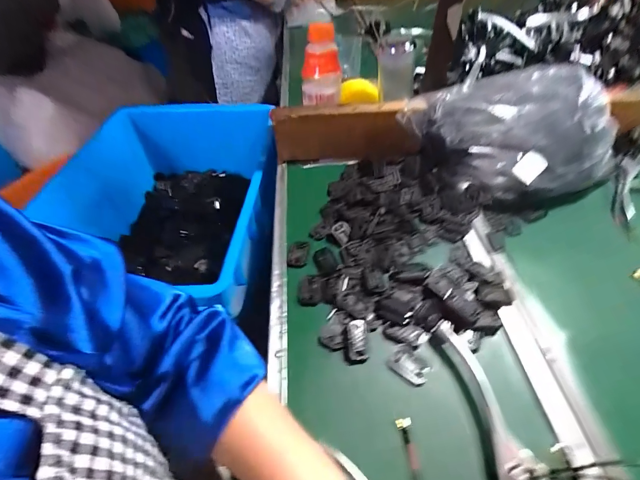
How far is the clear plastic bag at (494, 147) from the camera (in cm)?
52.0
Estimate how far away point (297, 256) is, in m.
0.444
